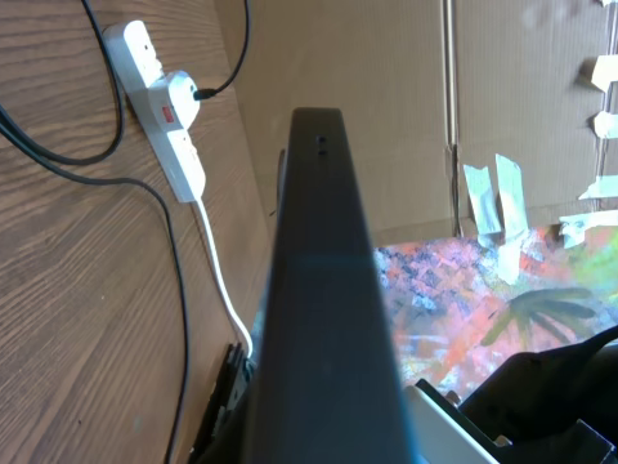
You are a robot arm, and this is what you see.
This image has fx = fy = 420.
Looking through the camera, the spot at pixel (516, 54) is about 81.4 centimetres away.
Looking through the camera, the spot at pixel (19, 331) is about 26.2 centimetres away.
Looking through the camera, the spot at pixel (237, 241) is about 74.2 centimetres away.
